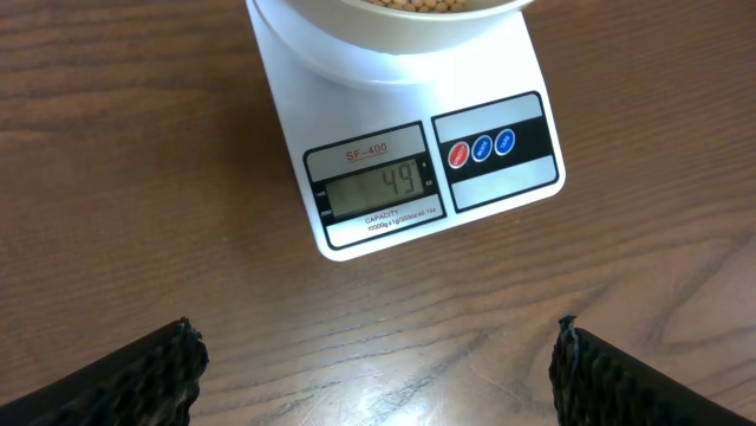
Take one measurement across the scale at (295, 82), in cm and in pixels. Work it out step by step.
Physical size ≈ 14.9 cm
Opposite edges: (284, 134), (537, 61)
Apparent size = √((537 - 284)² + (134 - 61)²) = 263 px
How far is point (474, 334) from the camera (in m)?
0.226
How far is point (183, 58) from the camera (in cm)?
21.8
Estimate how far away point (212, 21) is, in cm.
22.1
